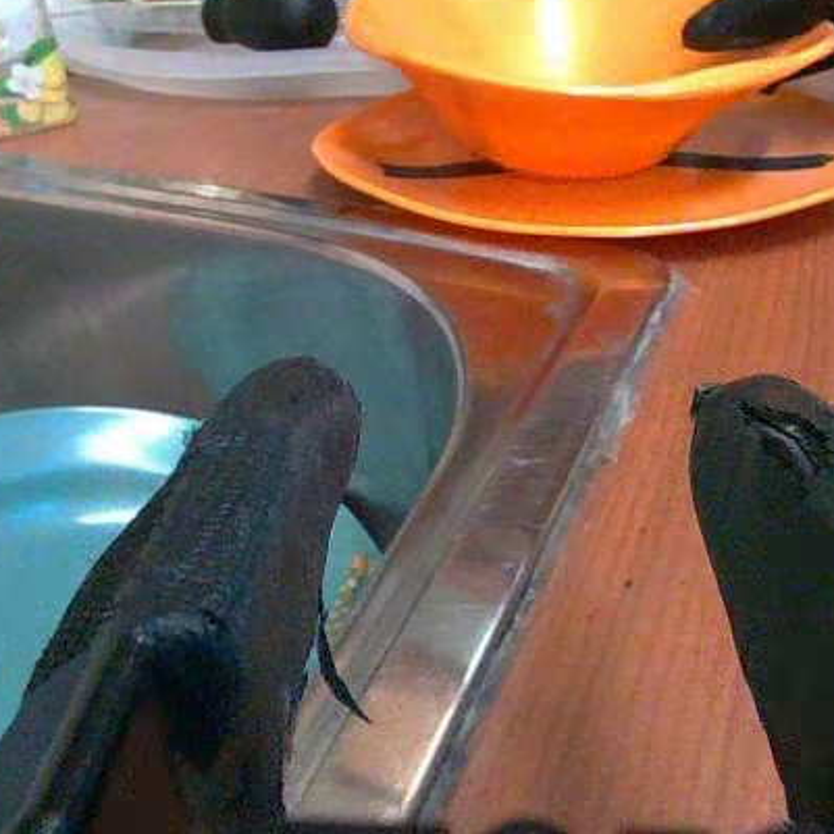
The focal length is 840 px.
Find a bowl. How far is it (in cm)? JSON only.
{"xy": [552, 65], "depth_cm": 41.4}
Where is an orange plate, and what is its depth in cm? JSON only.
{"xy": [400, 132], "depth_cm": 38.7}
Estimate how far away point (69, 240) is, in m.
0.373
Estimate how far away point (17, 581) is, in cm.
33.1
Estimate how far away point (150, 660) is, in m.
0.058
